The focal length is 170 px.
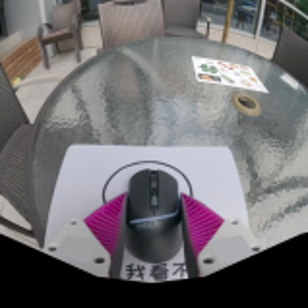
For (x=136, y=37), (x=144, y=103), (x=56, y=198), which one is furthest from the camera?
(x=136, y=37)

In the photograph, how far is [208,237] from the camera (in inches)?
3.71

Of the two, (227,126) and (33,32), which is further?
(33,32)

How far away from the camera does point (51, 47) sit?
2125 millimetres

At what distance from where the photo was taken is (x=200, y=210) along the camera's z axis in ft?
0.431

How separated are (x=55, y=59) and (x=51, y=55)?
0.210m

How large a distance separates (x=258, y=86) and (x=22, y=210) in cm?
92.5

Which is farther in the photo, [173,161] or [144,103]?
[144,103]

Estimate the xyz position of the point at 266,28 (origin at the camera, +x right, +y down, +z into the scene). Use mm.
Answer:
(2136, -2202, 1898)

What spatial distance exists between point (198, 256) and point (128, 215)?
0.096m

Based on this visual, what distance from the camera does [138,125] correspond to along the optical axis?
0.292 meters

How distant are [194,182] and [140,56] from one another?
0.409 meters

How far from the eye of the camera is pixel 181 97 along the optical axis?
1.107 feet

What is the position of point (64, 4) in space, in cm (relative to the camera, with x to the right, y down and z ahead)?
(-144.0, -228.3, 156.2)

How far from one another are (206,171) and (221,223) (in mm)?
139

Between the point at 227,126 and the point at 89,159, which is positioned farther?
the point at 227,126

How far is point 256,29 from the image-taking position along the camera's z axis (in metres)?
1.931

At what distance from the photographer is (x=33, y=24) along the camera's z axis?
1614 mm

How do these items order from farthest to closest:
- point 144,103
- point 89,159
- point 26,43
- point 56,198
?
point 26,43, point 144,103, point 89,159, point 56,198

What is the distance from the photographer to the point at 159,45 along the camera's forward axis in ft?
1.667

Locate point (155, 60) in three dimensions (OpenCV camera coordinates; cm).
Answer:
(0.6, -26.4, 43.4)

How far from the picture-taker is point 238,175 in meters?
0.236

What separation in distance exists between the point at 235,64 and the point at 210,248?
55.4 centimetres
